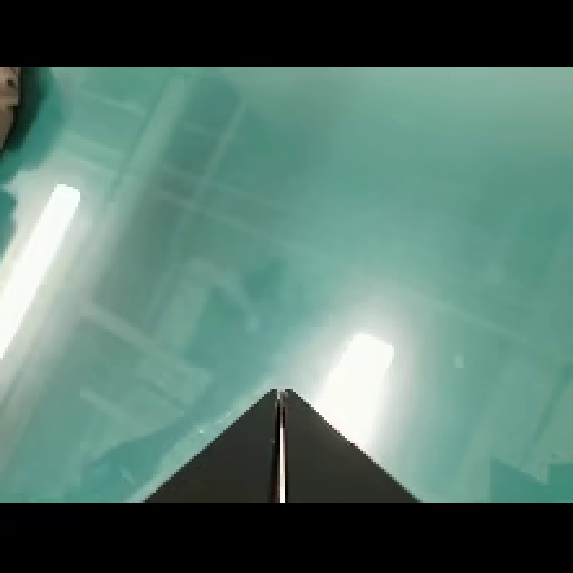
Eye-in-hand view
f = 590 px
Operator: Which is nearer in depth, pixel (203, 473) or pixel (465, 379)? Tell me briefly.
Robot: Pixel (203, 473) is in front.
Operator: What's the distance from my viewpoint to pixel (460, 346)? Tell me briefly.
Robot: It's 41.1 centimetres away.
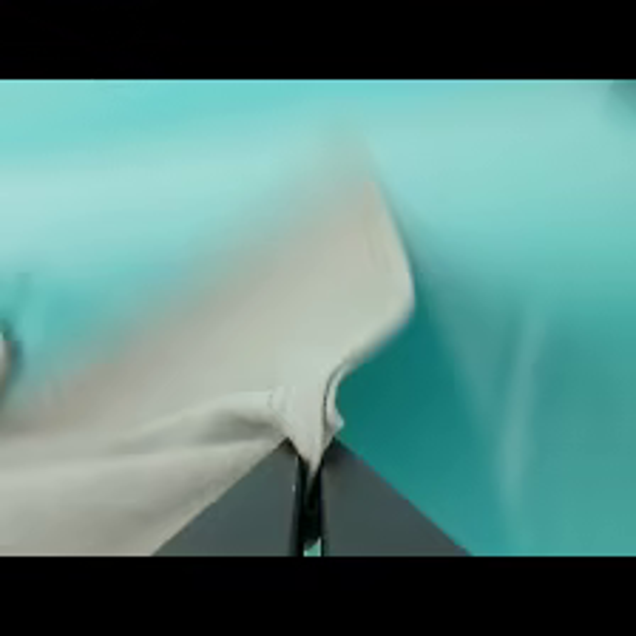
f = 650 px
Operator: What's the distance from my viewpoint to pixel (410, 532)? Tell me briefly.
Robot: It's 11.3 centimetres away.
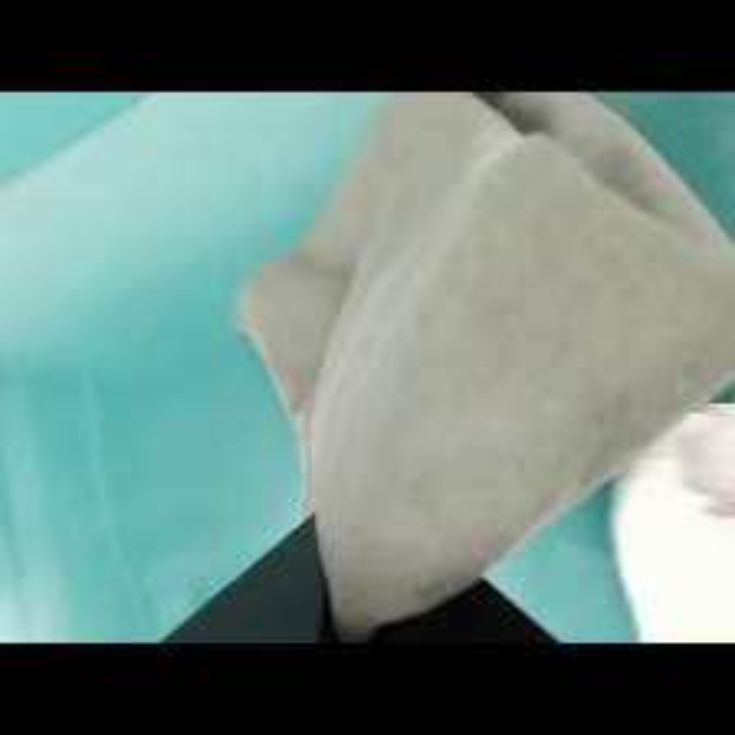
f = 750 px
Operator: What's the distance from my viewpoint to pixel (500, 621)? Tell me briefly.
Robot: It's 11.2 centimetres away.
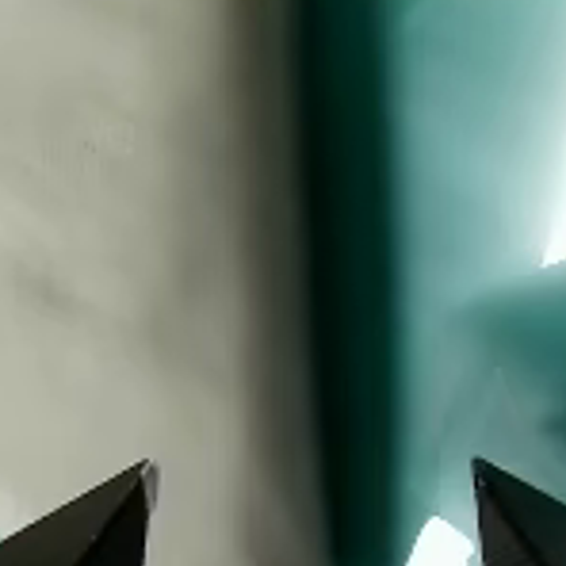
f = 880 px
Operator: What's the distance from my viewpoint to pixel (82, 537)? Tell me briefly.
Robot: It's 12.4 centimetres away.
